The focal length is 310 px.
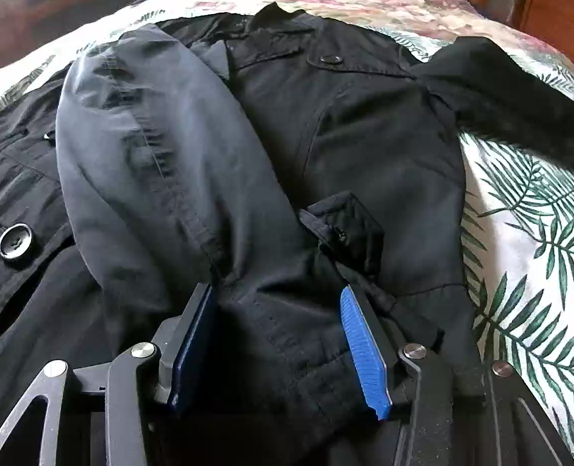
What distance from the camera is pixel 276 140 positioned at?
196mm

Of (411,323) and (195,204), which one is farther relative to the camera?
(195,204)

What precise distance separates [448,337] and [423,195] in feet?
0.283

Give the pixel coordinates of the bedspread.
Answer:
[561, 258]

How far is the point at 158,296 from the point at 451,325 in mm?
118

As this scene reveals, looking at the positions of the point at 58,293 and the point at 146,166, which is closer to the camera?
the point at 58,293

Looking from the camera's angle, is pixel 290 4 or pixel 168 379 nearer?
pixel 168 379

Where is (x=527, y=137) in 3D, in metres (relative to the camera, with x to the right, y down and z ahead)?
(0.234, -0.087, 0.220)

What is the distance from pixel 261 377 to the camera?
105mm

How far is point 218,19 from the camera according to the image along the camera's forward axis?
40.1 cm

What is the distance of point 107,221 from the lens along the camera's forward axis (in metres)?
0.129

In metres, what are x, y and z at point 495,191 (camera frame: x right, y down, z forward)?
(0.156, -0.028, 0.190)

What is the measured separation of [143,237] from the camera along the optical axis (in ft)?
0.430

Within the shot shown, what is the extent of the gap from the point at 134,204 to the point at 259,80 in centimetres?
19.2

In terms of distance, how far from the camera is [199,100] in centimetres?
21.2

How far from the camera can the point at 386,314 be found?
11.0cm

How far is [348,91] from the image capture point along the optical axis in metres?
0.244

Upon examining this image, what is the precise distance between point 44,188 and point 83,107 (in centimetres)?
9.8

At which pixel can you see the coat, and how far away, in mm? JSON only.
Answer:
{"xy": [361, 122], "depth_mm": 216}
